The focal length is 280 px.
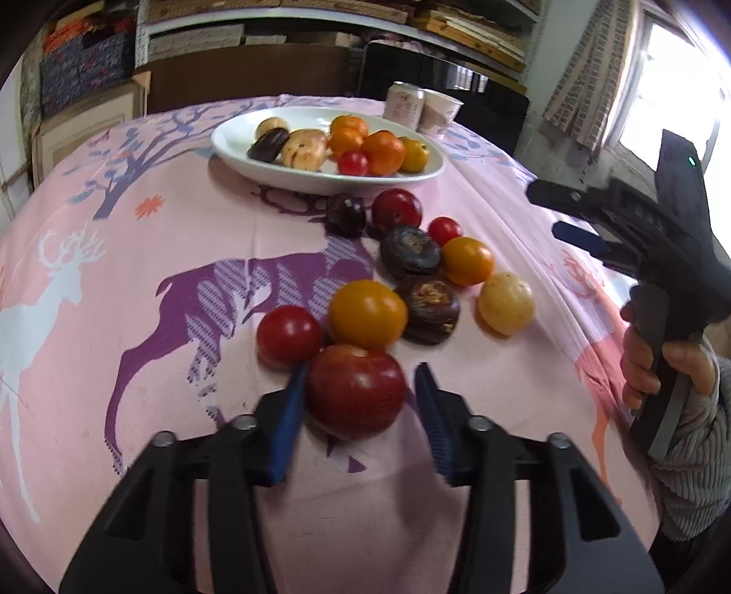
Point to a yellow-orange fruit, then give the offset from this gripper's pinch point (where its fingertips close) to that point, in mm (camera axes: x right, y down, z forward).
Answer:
[368,315], offset (3, -29, -8)

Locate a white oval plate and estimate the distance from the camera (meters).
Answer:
(237,132), 0.263 meters

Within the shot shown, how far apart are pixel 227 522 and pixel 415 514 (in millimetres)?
88

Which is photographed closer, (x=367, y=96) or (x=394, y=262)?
(x=394, y=262)

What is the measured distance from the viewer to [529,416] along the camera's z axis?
13.3cm

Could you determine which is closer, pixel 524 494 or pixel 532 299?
pixel 524 494

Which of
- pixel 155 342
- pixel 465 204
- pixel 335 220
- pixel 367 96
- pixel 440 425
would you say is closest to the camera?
pixel 440 425

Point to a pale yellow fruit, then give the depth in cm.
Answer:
(506, 303), 15.7 cm

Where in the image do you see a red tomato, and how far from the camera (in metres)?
(288,334), 0.117 metres

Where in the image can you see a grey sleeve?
(689, 413)

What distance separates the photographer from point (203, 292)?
148 mm

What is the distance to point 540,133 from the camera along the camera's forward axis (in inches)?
45.27

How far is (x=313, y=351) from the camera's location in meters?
0.122

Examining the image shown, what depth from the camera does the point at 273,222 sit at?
19.8 centimetres

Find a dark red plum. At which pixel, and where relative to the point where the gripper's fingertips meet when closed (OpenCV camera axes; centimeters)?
[356, 388], offset (-0.1, -0.4, -3.5)

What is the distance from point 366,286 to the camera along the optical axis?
0.130 metres

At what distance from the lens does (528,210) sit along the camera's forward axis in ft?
0.991

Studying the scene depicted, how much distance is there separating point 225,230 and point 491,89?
1474 mm

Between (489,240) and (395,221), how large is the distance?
11.1 centimetres

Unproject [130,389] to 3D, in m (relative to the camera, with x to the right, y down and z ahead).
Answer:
(-0.116, 0.045, 0.101)

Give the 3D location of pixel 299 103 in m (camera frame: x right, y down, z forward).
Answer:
(-0.123, -0.392, 0.447)

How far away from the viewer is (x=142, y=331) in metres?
0.122

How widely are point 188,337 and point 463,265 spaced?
0.560 feet
